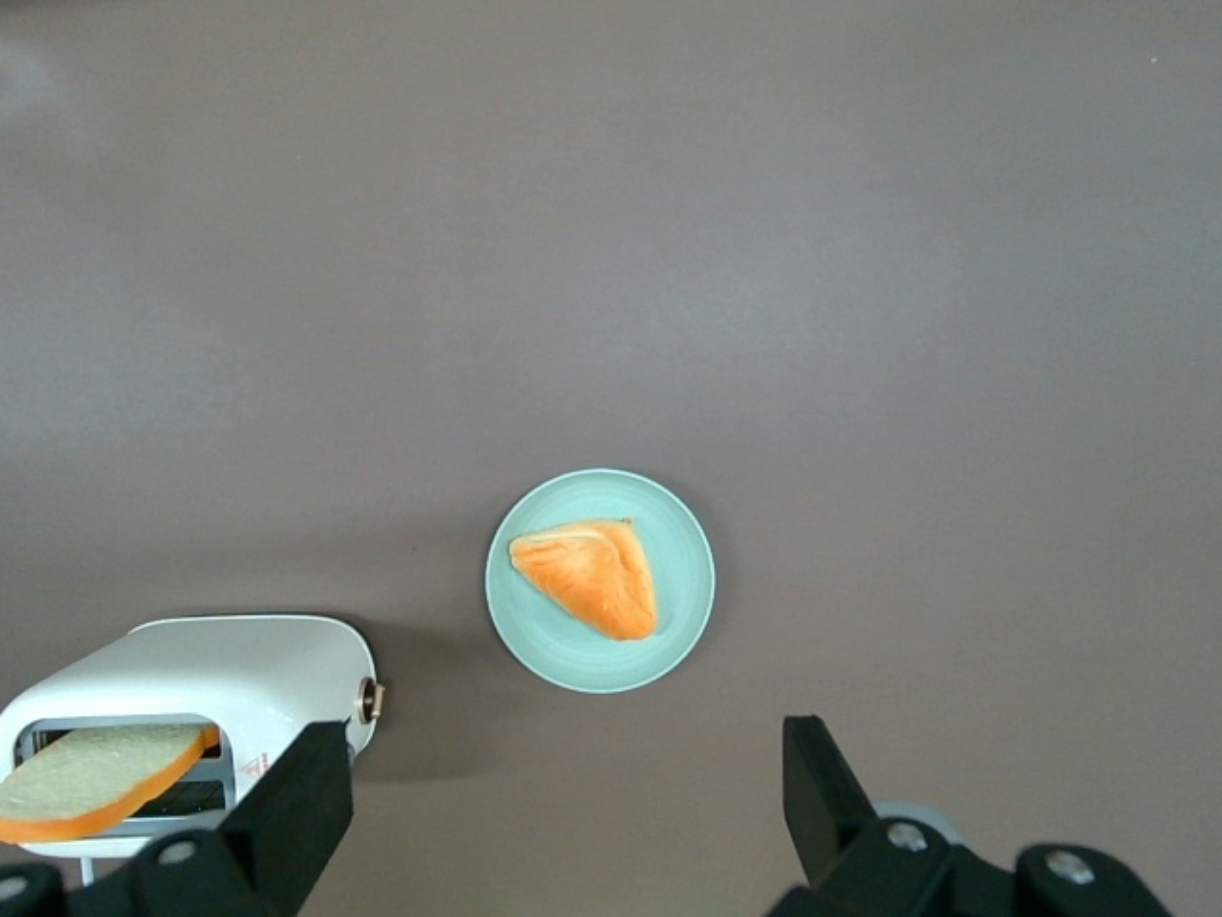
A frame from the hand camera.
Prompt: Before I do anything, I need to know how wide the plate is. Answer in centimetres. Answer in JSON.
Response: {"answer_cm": 20.2}

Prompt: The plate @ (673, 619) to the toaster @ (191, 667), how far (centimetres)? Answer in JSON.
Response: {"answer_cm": 38.4}

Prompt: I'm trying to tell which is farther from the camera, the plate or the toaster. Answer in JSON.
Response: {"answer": "plate"}

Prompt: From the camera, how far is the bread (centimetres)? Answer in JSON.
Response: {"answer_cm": 46.7}

